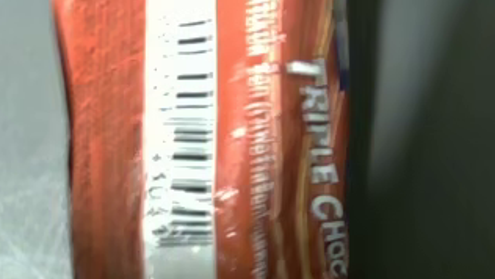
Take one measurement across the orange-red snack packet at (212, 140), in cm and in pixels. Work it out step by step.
True size ≈ 3.9 cm
Opposite edges: (69, 143), (346, 138)
Size in the image = √((346 - 69)² + (143 - 138)²) = 277 px
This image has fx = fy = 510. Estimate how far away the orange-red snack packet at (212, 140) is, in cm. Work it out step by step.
Distance = focal length · true size / size in the image = 510 · 3.9 / 277 = 7.2 cm
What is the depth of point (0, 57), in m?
0.100
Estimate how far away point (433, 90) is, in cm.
9.6
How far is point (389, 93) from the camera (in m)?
0.097
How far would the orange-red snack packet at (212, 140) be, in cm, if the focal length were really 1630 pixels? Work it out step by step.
Distance = focal length · true size / size in the image = 1630 · 3.9 / 277 = 22.9 cm
